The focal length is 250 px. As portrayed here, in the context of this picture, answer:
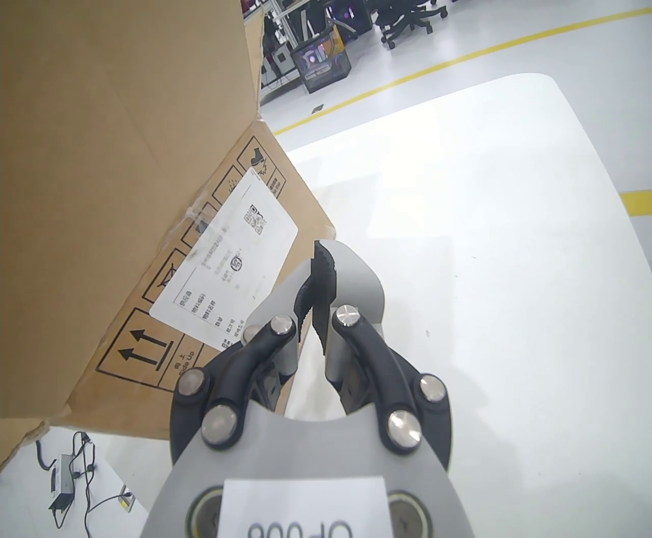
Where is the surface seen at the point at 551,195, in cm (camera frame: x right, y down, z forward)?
(25.0, -6.7, 24.0)

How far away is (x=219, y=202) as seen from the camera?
170 mm

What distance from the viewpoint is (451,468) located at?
0.529 feet

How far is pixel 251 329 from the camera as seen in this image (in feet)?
0.284

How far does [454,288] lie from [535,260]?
3.09 inches

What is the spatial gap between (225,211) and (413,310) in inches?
7.69

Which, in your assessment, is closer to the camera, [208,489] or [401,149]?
[208,489]

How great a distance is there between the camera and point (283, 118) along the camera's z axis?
2.409 meters

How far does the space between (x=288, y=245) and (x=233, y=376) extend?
178mm

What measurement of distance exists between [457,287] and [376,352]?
0.203 metres

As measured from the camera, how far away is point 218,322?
0.172m

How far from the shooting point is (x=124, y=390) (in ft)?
0.402

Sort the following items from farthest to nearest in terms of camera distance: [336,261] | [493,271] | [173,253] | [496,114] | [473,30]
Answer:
[473,30]
[496,114]
[493,271]
[173,253]
[336,261]

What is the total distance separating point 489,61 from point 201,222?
2521 mm

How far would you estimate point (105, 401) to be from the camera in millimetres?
115

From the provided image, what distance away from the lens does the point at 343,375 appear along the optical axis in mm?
89

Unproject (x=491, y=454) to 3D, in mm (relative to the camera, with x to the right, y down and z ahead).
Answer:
(123, 137, 156)

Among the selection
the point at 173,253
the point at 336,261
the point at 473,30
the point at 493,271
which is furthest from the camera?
the point at 473,30

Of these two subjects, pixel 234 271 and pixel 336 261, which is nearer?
pixel 336 261

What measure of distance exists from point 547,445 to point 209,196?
0.286m

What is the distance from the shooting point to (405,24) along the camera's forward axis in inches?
92.47

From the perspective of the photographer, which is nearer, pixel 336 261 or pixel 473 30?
pixel 336 261

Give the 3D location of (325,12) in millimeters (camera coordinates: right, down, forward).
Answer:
(98, -2606, 2415)
